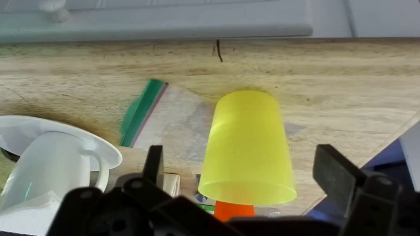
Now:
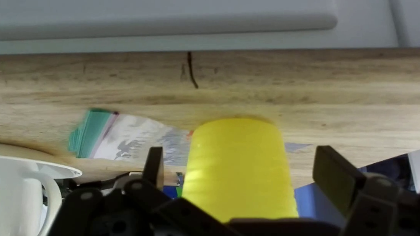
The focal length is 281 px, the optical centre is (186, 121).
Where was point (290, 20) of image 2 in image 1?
[281, 27]
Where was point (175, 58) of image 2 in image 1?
[209, 42]
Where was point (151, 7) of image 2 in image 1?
[193, 19]
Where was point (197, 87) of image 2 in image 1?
[221, 60]
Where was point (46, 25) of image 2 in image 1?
[125, 29]
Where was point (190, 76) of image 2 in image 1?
[217, 53]
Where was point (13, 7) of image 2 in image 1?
[105, 19]
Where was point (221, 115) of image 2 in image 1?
[236, 87]
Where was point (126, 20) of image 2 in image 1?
[176, 27]
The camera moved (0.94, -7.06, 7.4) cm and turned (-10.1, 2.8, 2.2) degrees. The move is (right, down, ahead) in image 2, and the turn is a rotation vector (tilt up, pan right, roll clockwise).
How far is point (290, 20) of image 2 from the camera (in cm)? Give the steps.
Match in image 1: (281, 27)
Lens distortion: small
With the camera's turn undone = (281, 27) rotated by (10.1, -2.8, -2.2) degrees = (268, -34)
Disparity in y = -34 - 20 = -54 px
Pixels from centre = -34 - 121 = -155 px
Depth = (focal length · move down - pixels from centre · move ahead) / disparity = (281 · (-7.06) - (-155) · 7.4) / (-54) = (-1983.86 - (-1147)) / (-54) = -836.86 / (-54) = 15.5 cm
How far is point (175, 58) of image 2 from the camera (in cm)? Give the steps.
Match in image 1: (209, 42)
Lens distortion: small
With the camera's turn undone = (209, 42) rotated by (10.1, -2.8, -2.2) degrees = (192, -15)
Disparity in y = -15 - 58 = -73 px
Pixels from centre = -15 - 121 = -136 px
Depth = (focal length · move down - pixels from centre · move ahead) / disparity = (281 · (-7.06) - (-136) · 7.4) / (-73) = (-1983.86 - (-1006.4)) / (-73) = -977.46 / (-73) = 13.4 cm
